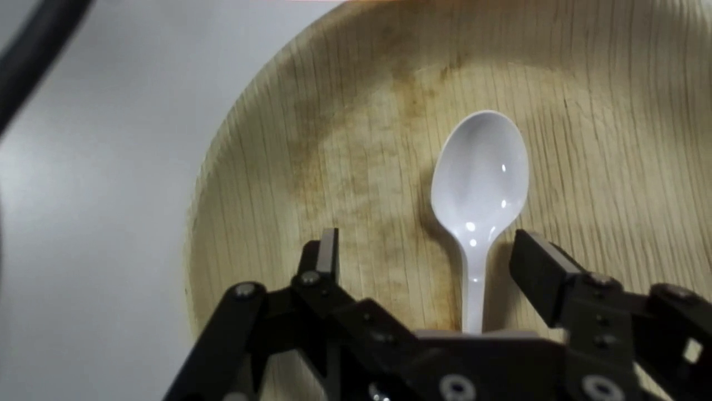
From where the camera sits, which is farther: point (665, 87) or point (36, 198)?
point (36, 198)

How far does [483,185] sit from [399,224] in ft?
0.134

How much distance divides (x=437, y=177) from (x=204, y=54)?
0.400 ft

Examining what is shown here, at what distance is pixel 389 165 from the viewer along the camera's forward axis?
17.1cm

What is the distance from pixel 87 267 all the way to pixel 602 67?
0.261 metres

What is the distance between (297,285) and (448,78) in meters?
0.106

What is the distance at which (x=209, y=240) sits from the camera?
0.167 meters

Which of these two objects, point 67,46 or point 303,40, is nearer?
point 303,40

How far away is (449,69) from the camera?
160 millimetres

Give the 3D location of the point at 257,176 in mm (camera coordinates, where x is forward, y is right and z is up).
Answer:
(166, -40, 10)

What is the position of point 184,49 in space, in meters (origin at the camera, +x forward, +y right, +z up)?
(0.180, -0.078, 0.071)

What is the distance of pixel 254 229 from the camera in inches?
6.90

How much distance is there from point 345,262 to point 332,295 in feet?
0.244

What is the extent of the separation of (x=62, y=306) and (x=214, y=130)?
5.17 inches

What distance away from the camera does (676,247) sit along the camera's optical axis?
16.4 centimetres

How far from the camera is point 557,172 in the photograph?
0.165m

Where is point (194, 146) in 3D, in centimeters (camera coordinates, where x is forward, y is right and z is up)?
(18.6, -7.6, 2.6)

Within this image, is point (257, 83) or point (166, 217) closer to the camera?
point (257, 83)

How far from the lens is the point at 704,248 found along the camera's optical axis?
162mm

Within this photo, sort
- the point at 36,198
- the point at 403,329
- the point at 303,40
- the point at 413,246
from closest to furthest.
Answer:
the point at 403,329, the point at 303,40, the point at 413,246, the point at 36,198

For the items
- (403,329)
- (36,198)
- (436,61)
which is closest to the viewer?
(403,329)

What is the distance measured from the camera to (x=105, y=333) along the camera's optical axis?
207 mm

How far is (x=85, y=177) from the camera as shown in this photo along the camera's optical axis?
195mm
